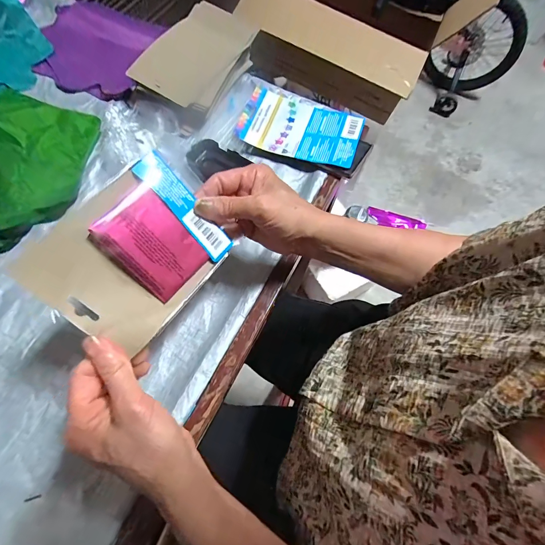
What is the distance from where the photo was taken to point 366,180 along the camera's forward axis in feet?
4.663

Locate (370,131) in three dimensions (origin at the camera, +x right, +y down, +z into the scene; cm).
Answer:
(45.0, -64.4, 150.7)

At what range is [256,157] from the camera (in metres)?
0.502

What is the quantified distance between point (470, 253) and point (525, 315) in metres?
0.106

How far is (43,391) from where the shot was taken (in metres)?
0.362

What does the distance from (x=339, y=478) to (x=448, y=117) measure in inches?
73.44

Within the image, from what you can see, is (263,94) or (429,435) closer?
(429,435)

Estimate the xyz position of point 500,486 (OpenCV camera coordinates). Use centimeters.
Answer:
(12.2, 11.5, 17.7)

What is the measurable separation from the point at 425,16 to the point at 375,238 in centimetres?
103.4

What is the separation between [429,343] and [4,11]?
80.0 centimetres

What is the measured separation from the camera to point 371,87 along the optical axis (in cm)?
99.5

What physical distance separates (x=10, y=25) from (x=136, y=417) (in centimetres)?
69.4

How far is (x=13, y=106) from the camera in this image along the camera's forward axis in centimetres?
50.7

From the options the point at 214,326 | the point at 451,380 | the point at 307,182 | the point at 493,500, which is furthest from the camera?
the point at 307,182

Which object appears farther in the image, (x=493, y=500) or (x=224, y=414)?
(x=224, y=414)

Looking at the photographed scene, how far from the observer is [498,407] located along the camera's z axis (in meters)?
0.185

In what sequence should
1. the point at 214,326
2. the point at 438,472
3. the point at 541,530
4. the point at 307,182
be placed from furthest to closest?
1. the point at 307,182
2. the point at 214,326
3. the point at 438,472
4. the point at 541,530

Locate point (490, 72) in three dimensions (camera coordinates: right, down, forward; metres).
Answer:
(1.145, -1.049, 1.724)

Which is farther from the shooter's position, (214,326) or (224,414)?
(224,414)

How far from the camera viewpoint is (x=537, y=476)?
15.9 centimetres

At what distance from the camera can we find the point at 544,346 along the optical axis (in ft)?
0.596

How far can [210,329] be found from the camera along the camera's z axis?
0.395 meters

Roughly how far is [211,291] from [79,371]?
181mm
